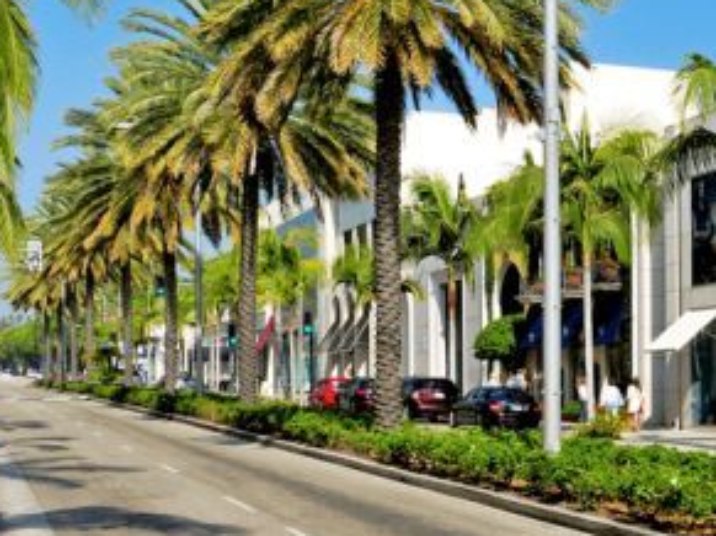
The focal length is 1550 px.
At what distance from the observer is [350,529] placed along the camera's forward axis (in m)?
18.9

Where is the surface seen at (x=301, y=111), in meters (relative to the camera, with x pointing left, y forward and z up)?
(1.43, 40.09, 4.01)

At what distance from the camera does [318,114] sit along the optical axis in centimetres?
3794

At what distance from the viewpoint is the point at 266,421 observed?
129ft

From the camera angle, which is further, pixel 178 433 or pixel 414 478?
pixel 178 433

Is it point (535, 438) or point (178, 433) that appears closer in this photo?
point (535, 438)

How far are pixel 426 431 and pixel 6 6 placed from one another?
515 inches

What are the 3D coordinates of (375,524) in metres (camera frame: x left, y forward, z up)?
(-0.22, 19.48, -3.23)

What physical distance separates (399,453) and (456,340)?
3922 cm

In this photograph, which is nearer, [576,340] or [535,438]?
[535,438]

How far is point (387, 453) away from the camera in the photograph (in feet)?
93.0

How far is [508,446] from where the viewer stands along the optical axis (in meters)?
24.0

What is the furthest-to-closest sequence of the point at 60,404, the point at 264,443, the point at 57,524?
the point at 60,404, the point at 264,443, the point at 57,524

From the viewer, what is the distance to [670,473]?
18.1 m

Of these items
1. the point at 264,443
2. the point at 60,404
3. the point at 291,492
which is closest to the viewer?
the point at 291,492

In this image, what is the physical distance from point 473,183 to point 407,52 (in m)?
46.8

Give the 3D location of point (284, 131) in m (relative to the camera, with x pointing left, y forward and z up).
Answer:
(1.76, 37.89, 3.31)

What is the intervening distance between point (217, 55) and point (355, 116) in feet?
17.6

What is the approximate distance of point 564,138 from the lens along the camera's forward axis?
142 feet

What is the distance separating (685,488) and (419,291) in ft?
160

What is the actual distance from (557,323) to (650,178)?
562 inches

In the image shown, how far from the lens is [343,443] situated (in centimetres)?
3170

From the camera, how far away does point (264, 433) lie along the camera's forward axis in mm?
38945
